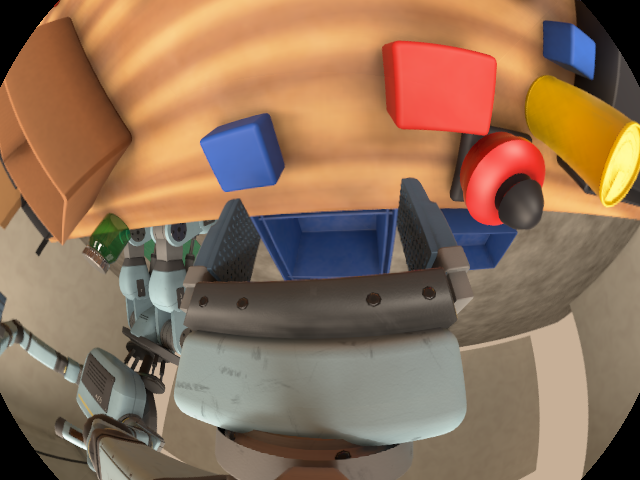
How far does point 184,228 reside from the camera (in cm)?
73.5

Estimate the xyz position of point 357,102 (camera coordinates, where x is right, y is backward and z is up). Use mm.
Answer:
(25, -123, 93)

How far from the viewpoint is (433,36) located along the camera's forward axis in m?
0.076

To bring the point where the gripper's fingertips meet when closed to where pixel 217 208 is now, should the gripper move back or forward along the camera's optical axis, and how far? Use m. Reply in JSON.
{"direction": "forward", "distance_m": 0.084}

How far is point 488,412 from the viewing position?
2.691 meters

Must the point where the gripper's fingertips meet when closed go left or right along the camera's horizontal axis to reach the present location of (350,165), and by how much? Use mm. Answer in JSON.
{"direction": "right", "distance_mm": 23}

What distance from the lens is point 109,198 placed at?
217 millimetres

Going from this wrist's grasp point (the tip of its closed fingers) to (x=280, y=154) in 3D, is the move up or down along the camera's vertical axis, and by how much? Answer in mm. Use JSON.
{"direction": "up", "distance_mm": 48}

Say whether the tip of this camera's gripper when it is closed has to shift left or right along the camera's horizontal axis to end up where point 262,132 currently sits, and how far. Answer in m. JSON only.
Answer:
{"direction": "left", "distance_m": 0.038}

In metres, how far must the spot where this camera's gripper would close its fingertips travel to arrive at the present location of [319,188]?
0.059

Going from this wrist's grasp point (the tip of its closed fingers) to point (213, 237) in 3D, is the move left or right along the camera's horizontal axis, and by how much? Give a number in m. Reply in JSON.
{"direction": "left", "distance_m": 0.057}

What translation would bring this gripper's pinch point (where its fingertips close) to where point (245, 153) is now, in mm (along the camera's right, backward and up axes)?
(-51, 0, 40)

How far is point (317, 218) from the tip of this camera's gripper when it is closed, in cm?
113.7

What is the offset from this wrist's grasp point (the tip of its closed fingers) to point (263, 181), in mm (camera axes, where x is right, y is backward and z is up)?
(-42, -17, 24)

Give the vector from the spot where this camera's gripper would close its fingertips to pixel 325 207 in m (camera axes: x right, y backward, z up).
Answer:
(0.004, -0.068, 0.012)

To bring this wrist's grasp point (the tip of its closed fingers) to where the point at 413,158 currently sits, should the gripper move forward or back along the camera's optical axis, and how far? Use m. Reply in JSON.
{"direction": "forward", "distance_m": 0.018}

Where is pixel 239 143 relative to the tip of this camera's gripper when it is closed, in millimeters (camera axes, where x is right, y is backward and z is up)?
(-54, 6, 45)

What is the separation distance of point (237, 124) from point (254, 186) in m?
0.048

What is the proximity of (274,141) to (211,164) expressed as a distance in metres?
0.050

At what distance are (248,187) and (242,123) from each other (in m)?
0.049
